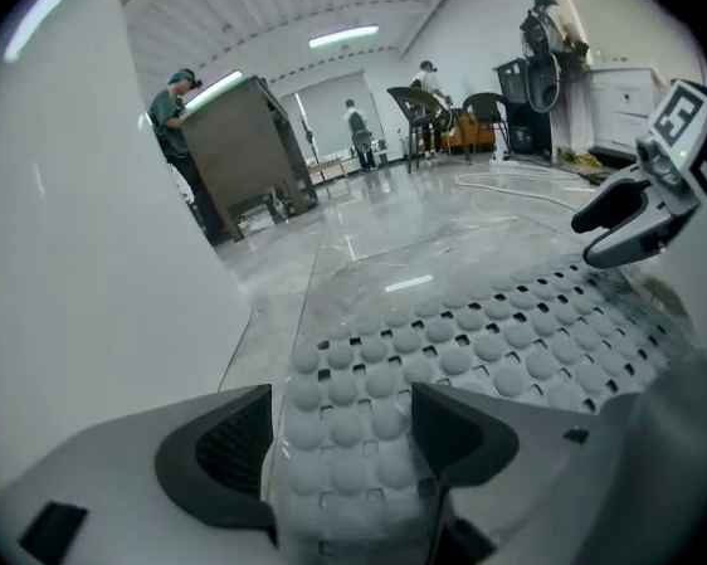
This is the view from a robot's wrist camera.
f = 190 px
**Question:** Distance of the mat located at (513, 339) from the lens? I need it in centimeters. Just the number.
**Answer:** 12.0

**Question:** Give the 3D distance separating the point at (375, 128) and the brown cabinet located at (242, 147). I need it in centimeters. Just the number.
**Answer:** 462.5

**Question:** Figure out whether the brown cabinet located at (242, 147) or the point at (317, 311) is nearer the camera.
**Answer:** point at (317, 311)

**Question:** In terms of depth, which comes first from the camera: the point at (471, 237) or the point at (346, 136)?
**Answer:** point at (471, 237)

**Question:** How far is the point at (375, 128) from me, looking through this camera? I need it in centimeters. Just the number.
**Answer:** 399.8

